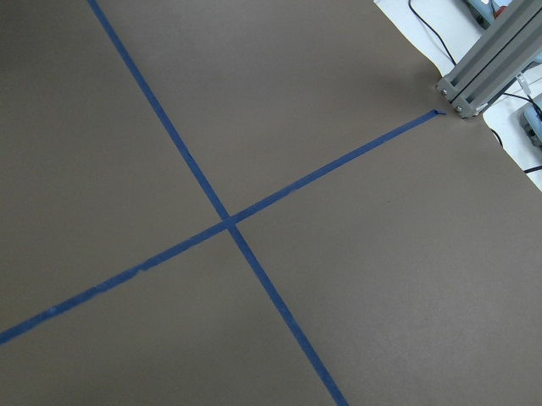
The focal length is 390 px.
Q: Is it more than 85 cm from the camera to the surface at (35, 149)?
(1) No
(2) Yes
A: 1
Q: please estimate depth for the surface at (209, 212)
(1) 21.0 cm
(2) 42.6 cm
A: 2
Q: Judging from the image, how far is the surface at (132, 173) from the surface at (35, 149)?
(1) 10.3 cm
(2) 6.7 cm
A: 1
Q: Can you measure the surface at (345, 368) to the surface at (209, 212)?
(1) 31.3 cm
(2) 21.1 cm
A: 2
